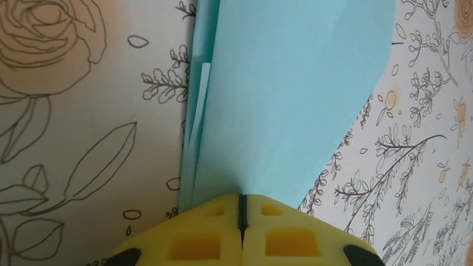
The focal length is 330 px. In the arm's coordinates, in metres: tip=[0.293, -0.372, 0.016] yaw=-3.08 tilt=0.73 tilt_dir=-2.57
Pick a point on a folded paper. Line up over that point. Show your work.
Folded paper: pixel (299, 41)
Where the gripper would land: (235, 206)
Offset right in the picture ≈ 0.024 m
Offset up in the picture ≈ 0.049 m
Picture right, in the arm's axes = (cos(yaw), sin(yaw)) = (cos(-3.08), sin(-3.08)) = (-0.998, -0.062)
Picture up, in the arm's axes = (-sin(yaw), cos(yaw)) = (0.062, -0.998)
Move = offset right · picture right + offset up · picture up = 0.024 · (-0.998, -0.062) + 0.049 · (0.062, -0.998) = (-0.021, -0.050) m
Target = tip + move = (0.293, -0.372) + (-0.021, -0.050) = (0.272, -0.422) m
Length of the move = √((-0.021)² + (-0.050)²) = 0.054 m
Already lined up (within 0.02 m)? 0.054 ≥ 0.02, so no
